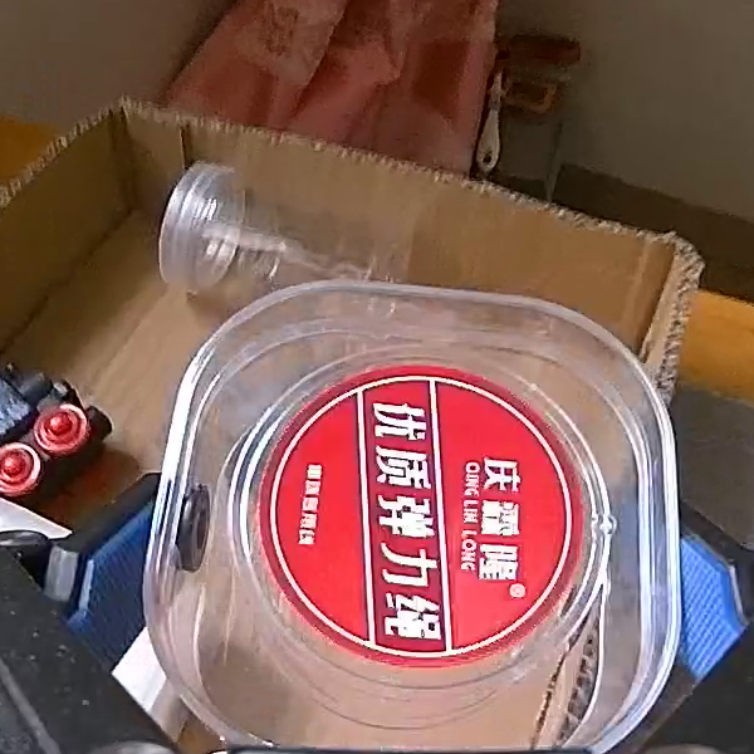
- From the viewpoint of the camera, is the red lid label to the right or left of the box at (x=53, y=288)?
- Right.
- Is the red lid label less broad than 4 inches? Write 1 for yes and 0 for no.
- 1
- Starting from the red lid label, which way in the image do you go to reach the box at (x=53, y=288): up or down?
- Up.
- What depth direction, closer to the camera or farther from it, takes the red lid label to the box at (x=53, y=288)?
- Farther.
